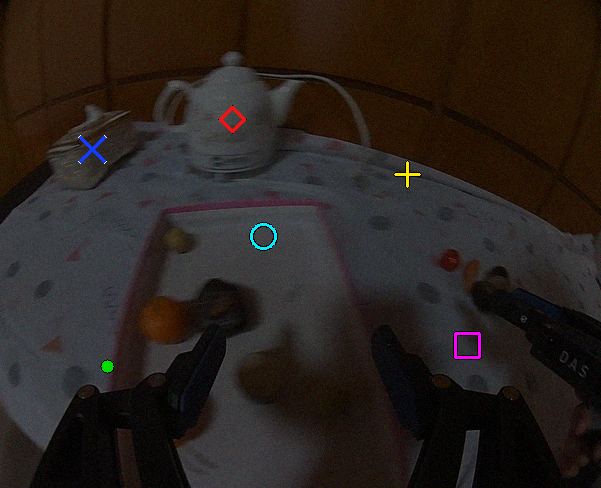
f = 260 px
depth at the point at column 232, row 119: 0.324 metres.
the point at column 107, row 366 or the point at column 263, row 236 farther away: The point at column 263, row 236.
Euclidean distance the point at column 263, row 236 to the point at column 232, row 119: 0.176 metres.
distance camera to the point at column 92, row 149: 0.320 metres.
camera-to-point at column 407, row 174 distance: 0.472 metres.
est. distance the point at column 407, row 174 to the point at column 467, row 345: 0.356 metres.
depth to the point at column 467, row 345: 0.211 metres.
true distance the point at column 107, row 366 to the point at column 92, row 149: 0.372 metres.
